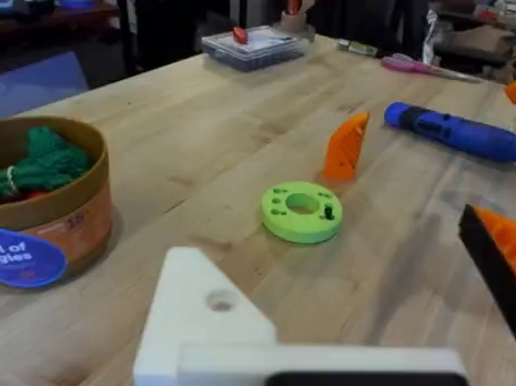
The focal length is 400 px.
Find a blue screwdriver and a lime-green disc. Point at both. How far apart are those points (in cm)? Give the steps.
Blue screwdriver: pixel (455, 131), depth ≈ 59.3 cm
Lime-green disc: pixel (301, 211), depth ≈ 45.4 cm
Difference in the image plane ≈ 26.2 cm
Depth difference = 59.3 − 45.4 = 13.9 cm
Straight-line distance = √(difference in the image plane² + depth difference²) = √(26.2² + 13.9²) = 29.7 cm
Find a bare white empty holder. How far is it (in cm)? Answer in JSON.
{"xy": [200, 322], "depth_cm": 10.0}
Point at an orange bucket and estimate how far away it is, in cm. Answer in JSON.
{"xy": [18, 211], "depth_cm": 28.0}
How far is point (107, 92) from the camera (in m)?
0.660
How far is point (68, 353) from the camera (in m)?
0.300
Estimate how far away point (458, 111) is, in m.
0.734
